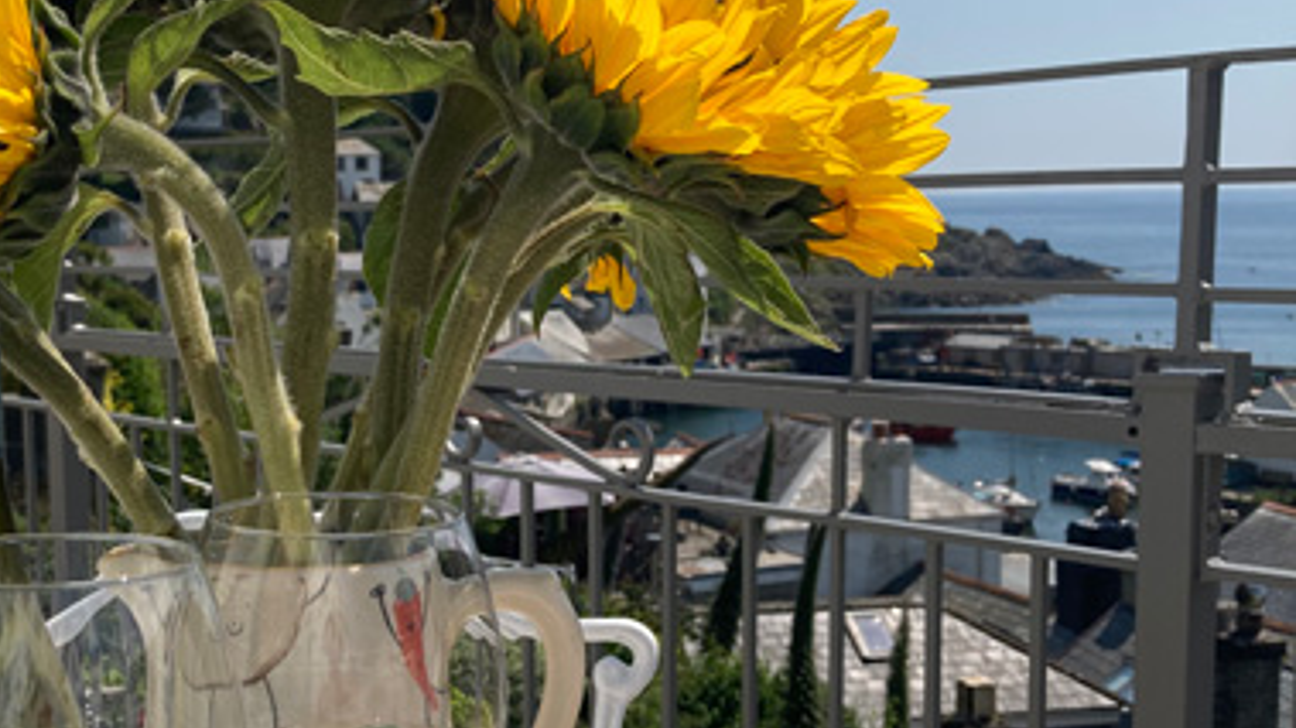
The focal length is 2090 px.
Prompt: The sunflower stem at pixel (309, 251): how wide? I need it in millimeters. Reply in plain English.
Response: The width across the sunflower stem at pixel (309, 251) works out to 15 millimetres.

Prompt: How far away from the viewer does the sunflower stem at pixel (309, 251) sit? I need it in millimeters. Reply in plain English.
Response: The estimated depth of the sunflower stem at pixel (309, 251) from the camera is 704 millimetres.

